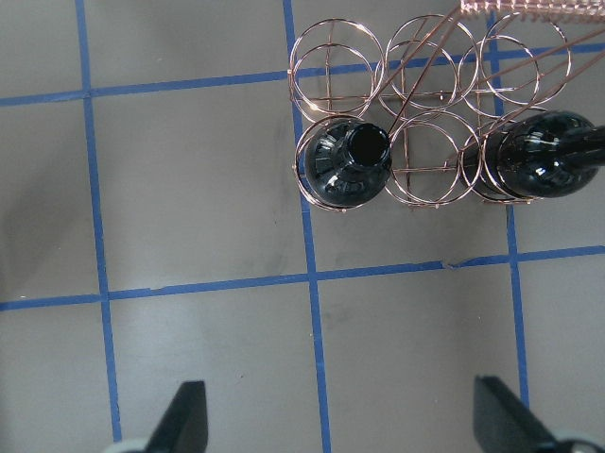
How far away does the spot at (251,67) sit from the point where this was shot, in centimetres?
Around 51.0 cm.
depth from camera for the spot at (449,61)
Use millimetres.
Around 511 mm.
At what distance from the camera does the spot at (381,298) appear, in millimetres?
Around 513 mm.
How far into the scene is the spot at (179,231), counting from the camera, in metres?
Around 0.510 m.
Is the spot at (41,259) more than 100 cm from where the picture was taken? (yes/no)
No.
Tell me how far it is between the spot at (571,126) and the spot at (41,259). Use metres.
Around 0.556 m.
